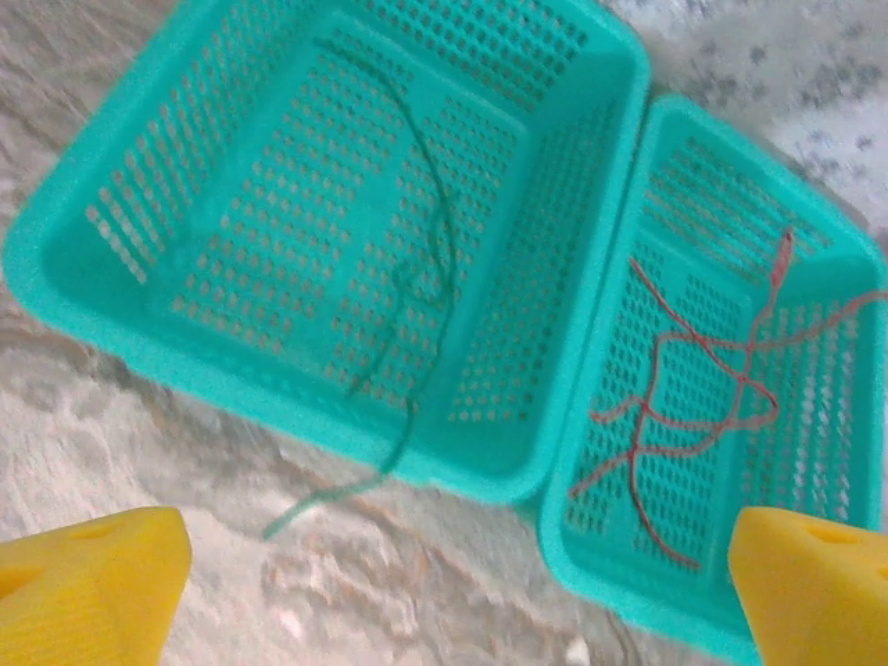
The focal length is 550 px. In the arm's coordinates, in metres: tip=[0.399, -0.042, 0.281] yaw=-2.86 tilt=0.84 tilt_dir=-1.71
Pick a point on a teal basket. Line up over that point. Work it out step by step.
Teal basket: pixel (224, 229)
Spot straight below the gripper: (277, 513)
Error right in the image ≈ -0.049 m
Error up in the image ≈ 0.172 m
Image right, in the arm's axes = (cos(yaw), sin(yaw)) = (cos(-2.86), sin(-2.86)) = (-0.961, -0.278)
Image up, in the arm's axes = (-sin(yaw), cos(yaw)) = (0.278, -0.961)
Move = error right × image right + error up × image up = -0.049 × (-0.961, -0.278) + 0.172 × (0.278, -0.961) = (0.095, -0.152) m
Goal = tip + move = (0.399, -0.042) + (0.095, -0.152) = (0.494, -0.194) m
Distance to move = √(0.095² + (-0.152)²) = 0.179 m
Lined up before the move (within 0.02 m)? 0.179 ≥ 0.02, so no
